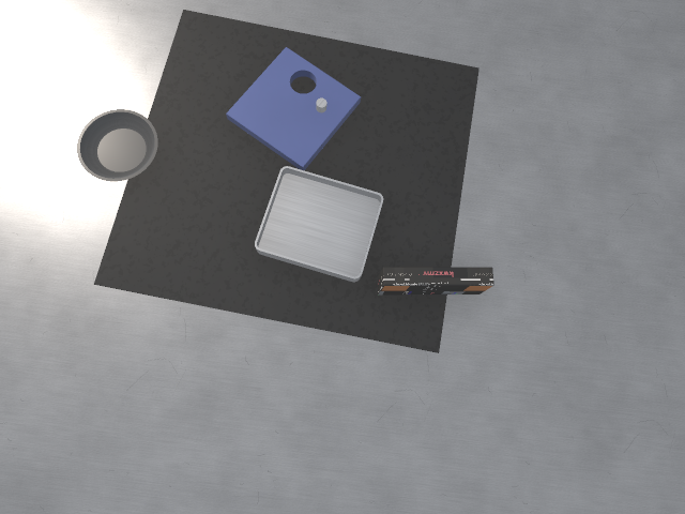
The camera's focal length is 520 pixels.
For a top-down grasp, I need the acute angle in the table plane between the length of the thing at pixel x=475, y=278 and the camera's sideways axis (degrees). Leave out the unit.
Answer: 1
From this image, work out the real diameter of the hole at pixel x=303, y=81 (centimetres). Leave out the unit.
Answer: 2.9
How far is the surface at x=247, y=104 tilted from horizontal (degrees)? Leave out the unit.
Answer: 0
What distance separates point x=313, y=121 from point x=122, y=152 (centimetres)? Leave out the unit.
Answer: 19.7
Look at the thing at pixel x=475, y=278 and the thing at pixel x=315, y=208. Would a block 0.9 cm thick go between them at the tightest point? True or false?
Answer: True
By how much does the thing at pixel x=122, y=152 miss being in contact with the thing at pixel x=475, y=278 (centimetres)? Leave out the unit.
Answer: 25.2
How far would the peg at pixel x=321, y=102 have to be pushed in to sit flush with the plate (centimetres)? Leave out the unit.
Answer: 1.0
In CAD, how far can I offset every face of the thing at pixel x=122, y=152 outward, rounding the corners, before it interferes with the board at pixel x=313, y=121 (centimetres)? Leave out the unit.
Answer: 7.2
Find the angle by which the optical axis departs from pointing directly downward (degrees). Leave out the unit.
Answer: 15
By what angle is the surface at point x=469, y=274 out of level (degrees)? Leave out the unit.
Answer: 0
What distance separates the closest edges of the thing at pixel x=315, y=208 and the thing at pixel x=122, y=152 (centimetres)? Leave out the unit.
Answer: 12.3
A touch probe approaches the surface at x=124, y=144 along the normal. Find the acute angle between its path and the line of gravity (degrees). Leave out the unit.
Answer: 0
